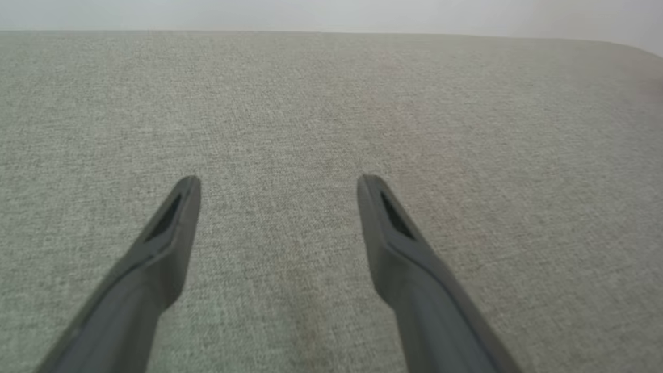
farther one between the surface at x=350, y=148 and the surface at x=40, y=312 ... The surface at x=350, y=148
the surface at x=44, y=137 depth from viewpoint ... 15.9cm
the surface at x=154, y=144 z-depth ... 17.1cm
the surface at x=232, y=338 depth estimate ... 12.1cm
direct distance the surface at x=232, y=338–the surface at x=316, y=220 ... 5.7cm
